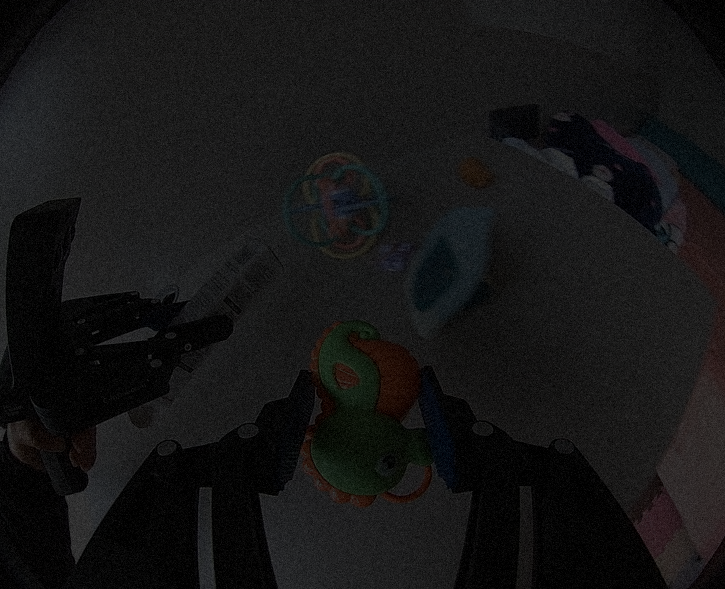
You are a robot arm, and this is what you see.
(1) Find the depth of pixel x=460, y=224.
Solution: Somewhere near 18.0 centimeters.
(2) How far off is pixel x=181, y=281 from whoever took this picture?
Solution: 34.8 centimeters.
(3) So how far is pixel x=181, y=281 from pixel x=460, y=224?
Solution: Around 36.8 centimeters, point to point.
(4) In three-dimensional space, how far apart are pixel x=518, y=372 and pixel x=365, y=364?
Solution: That's roughly 13.9 centimeters.
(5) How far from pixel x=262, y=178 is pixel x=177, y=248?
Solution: The distance is about 15.3 centimeters.
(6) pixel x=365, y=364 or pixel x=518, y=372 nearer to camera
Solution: The closer one is pixel x=365, y=364.
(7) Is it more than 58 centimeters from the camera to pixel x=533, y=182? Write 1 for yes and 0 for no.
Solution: 0
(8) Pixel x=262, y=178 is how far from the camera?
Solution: It's roughly 33.6 centimeters from the lens.
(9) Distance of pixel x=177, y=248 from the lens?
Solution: 33.1 centimeters or so.
